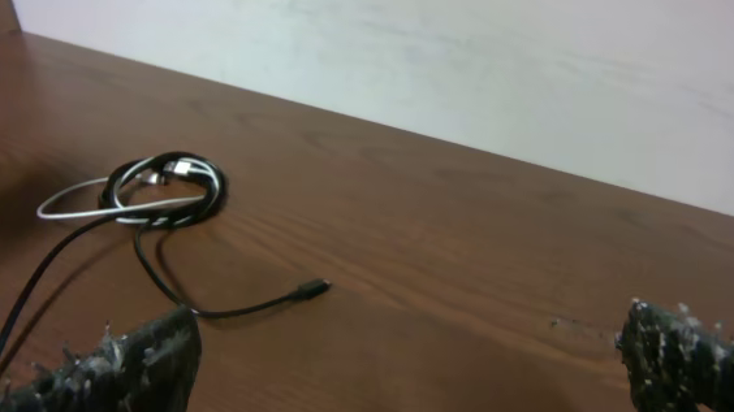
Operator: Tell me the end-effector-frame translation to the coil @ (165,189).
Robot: Left 24.5 cm, then down 9.9 cm, then forward 32.3 cm
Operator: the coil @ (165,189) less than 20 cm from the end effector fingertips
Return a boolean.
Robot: False
